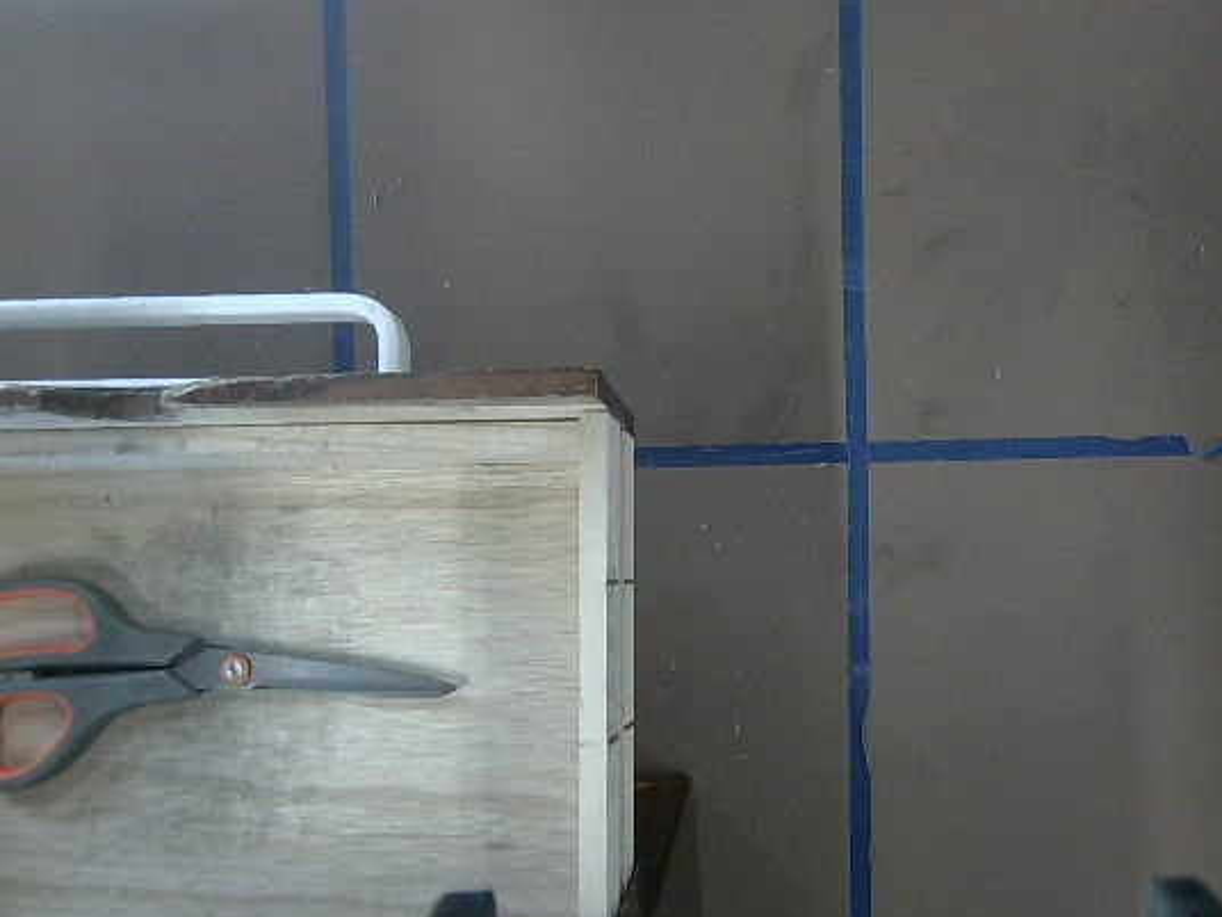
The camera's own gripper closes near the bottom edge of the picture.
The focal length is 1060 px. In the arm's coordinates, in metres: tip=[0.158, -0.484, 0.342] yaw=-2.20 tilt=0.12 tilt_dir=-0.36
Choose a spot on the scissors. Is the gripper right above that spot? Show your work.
Scissors: at (78, 662)
Spot straight below the gripper: (791, 658)
Gap right in the picture ≈ -0.263 m
Gap up in the picture ≈ 0.019 m
Picture right, in the arm's axes = (cos(yaw), sin(yaw)) = (cos(-2.20), sin(-2.20)) = (-0.589, -0.808)
Picture up, in the arm's axes = (-sin(yaw), cos(yaw)) = (0.808, -0.589)
Move = gap right × picture right + gap up × picture up = -0.263 × (-0.589, -0.808) + 0.019 × (0.808, -0.589) = (0.170, 0.201) m
Target = tip + move = (0.158, -0.484) + (0.170, 0.201) = (0.328, -0.283) m
Distance to move = √(0.170² + 0.201²) = 0.263 m
Lined up (within 0.02 m)? 0.263 ≥ 0.02, so no
